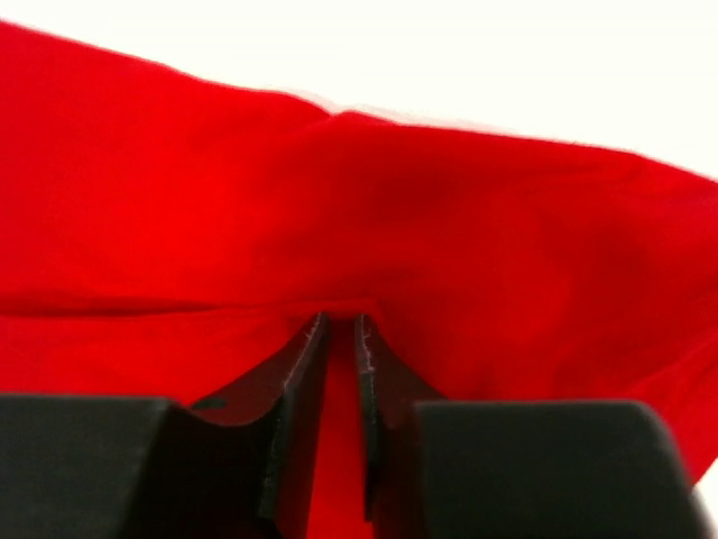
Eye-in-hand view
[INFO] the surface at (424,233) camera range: 0.140 m
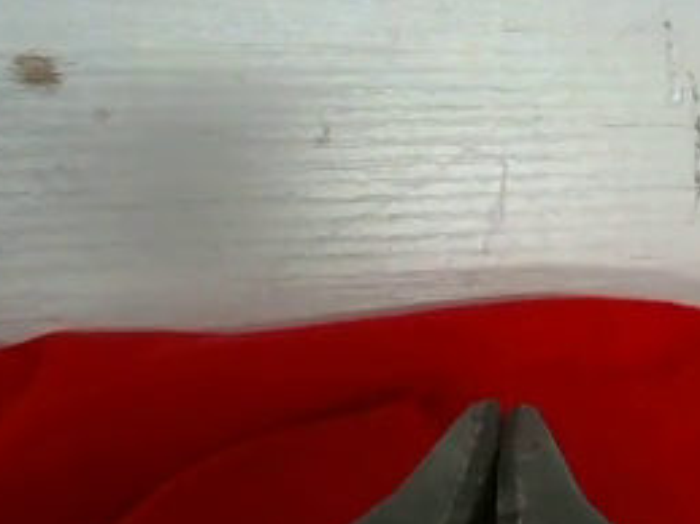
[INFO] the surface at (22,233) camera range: 0.174 m
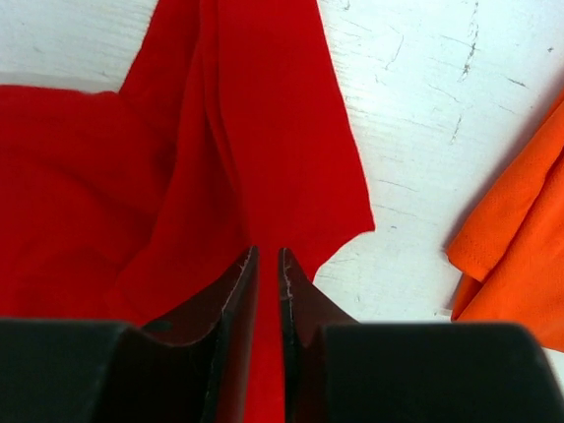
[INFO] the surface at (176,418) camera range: 0.051 m
